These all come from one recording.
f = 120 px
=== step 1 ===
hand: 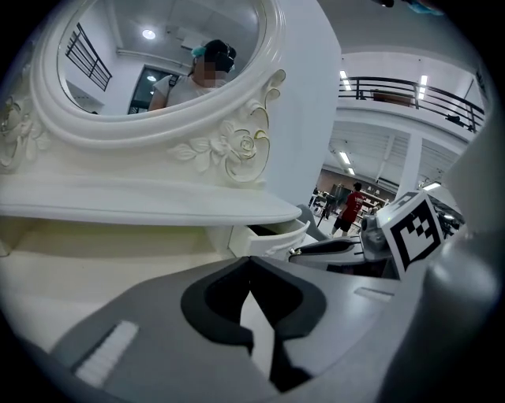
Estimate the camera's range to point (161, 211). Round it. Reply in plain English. The camera is separated from point (161, 211) by 0.10 meters.
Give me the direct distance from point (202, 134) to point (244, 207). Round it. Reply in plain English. The estimated distance from point (244, 207) to point (202, 134) is 0.15 meters.
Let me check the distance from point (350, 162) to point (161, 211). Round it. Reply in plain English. In the real scene, point (350, 162) and point (161, 211) are separated by 5.23 meters, point to point.
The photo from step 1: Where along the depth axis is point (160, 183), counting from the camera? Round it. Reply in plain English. Looking through the camera, point (160, 183) is about 0.17 meters away.
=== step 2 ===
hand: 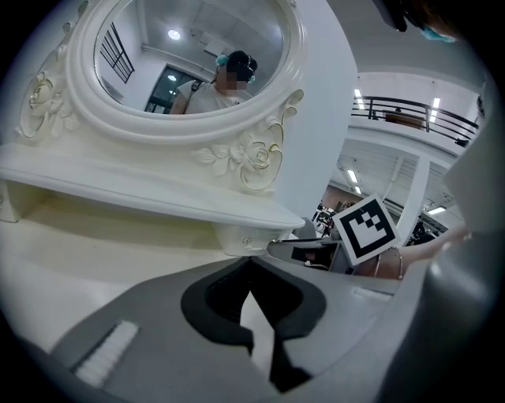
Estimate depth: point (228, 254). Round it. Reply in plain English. The range from the camera to point (228, 254) is 0.20 meters.
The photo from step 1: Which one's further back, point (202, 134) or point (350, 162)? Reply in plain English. Of the pair point (202, 134) and point (350, 162), the one farther out is point (350, 162).
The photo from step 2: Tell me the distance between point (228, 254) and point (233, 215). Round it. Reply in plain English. A string stretched from point (228, 254) to point (233, 215) would measure 0.10 meters.
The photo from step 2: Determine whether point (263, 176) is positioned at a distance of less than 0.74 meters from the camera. Yes.
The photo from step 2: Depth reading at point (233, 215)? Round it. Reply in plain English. From the look of it, point (233, 215) is 0.15 meters from the camera.
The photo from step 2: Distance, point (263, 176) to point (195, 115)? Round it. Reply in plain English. Measured in 3D, the distance from point (263, 176) to point (195, 115) is 0.21 meters.
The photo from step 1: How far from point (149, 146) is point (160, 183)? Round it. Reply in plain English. The Euclidean distance from point (160, 183) to point (149, 146) measures 0.06 meters.
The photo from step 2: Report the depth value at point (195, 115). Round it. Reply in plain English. Point (195, 115) is at a depth of 0.17 meters.
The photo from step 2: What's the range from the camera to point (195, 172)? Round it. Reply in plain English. The depth of point (195, 172) is 0.22 meters.
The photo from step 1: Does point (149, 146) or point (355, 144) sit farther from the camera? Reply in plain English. Given point (149, 146) and point (355, 144), the farther one from the lens is point (355, 144).
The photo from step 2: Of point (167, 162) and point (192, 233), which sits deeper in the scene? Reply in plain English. When point (167, 162) and point (192, 233) are compared by camera distance, the farther is point (192, 233).
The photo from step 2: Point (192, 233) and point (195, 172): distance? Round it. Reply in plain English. The actual distance between point (192, 233) and point (195, 172) is close to 0.12 meters.
